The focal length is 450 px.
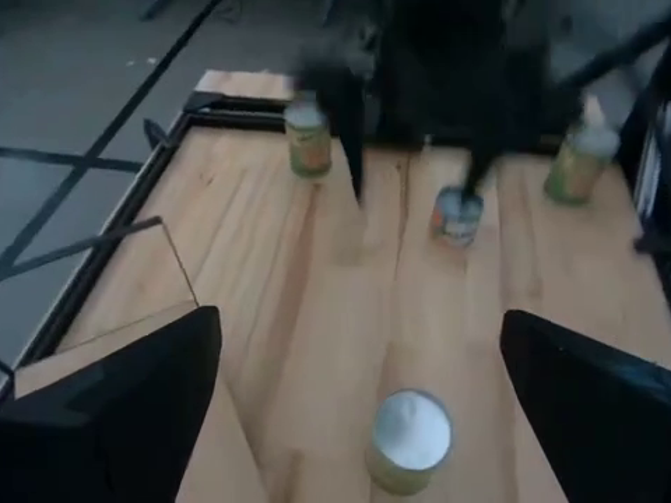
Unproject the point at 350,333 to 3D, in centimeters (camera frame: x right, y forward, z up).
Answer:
(1.7, 54.2, -9.8)

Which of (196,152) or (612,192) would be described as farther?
(196,152)

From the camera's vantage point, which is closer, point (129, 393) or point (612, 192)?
point (129, 393)

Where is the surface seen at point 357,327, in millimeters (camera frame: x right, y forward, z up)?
(26, 546, -92)

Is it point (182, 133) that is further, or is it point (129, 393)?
point (182, 133)

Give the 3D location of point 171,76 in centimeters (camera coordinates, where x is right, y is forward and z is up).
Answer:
(-95.6, 261.9, 102.1)

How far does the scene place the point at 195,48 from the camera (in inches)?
111.21

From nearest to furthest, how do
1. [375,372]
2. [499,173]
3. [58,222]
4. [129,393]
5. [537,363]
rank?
[129,393], [537,363], [375,372], [499,173], [58,222]

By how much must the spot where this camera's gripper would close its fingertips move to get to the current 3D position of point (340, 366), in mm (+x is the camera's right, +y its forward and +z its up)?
(-3, 405, -111)

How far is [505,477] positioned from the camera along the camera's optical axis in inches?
17.27

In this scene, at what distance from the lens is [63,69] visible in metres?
2.678

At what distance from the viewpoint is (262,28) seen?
9.812ft

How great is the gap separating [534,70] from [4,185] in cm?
239.3

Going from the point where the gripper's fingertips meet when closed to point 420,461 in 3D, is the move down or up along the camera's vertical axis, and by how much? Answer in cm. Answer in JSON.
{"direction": "down", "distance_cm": 15.0}

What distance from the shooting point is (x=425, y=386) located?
499 millimetres

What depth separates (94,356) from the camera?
47.6 cm

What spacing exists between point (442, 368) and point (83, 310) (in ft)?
1.476

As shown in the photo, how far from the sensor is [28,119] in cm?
234.7

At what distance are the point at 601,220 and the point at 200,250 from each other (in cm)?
57.5

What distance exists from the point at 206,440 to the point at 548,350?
40.2 centimetres

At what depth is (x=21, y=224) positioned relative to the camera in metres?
1.861

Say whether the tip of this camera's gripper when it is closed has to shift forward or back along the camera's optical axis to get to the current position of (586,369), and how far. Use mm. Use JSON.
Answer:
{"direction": "back", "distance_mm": 31}

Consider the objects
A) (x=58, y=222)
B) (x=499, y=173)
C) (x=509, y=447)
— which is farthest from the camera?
(x=58, y=222)

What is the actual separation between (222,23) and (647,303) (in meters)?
3.177

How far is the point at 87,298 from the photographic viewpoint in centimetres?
58.0

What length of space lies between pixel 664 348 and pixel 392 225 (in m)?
0.360

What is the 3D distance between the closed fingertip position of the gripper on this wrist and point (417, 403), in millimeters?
308
